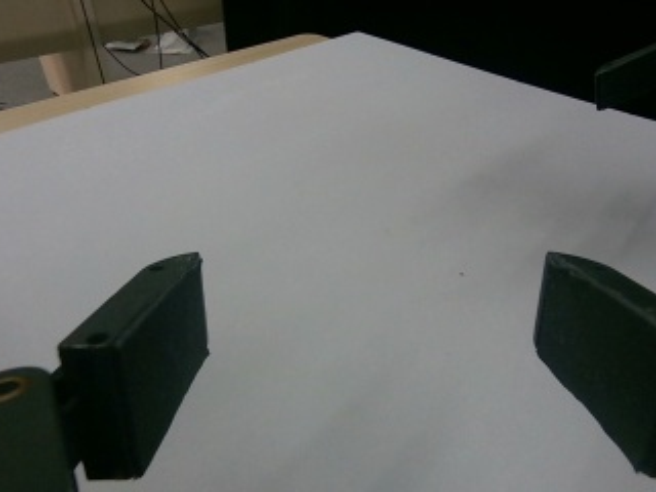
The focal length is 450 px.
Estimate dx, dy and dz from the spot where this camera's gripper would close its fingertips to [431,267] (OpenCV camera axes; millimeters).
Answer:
(52, 6, 161)

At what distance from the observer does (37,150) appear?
0.35 metres

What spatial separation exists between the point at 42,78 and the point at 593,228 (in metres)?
2.34

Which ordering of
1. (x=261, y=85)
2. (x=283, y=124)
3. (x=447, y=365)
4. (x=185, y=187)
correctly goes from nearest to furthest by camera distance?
1. (x=447, y=365)
2. (x=185, y=187)
3. (x=283, y=124)
4. (x=261, y=85)

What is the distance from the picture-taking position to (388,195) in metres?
0.33

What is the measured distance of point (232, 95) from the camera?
1.476ft

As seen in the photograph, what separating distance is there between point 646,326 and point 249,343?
18.2 centimetres

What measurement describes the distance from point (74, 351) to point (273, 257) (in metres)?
0.21

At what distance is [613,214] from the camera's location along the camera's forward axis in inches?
12.83

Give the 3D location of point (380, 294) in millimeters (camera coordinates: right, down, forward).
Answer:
(30, 28, 255)

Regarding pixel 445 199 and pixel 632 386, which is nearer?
pixel 632 386

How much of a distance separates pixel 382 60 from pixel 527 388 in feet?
1.50

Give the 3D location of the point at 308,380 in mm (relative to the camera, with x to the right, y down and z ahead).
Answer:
(-9, 63, 210)

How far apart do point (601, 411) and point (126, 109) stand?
43.5cm

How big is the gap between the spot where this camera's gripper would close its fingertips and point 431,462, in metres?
0.11

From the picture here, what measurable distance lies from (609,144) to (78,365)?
46.9 cm

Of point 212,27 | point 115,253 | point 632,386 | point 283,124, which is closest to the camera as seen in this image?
point 632,386

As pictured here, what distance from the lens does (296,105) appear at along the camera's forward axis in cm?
44.0

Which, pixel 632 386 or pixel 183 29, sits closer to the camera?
pixel 632 386

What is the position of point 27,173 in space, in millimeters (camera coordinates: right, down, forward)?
(-217, -53, 324)

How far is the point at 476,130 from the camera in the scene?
0.42 meters

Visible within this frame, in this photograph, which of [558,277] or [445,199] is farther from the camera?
[445,199]

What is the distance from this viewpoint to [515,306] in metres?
0.25

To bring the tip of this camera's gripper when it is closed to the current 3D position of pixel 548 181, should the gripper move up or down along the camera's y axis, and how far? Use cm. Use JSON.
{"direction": "up", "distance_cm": 6.0}

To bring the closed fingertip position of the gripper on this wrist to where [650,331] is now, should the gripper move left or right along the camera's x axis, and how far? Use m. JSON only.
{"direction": "right", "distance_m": 0.039}

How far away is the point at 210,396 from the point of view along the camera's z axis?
0.657 feet

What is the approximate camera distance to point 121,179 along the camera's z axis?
12.82 inches
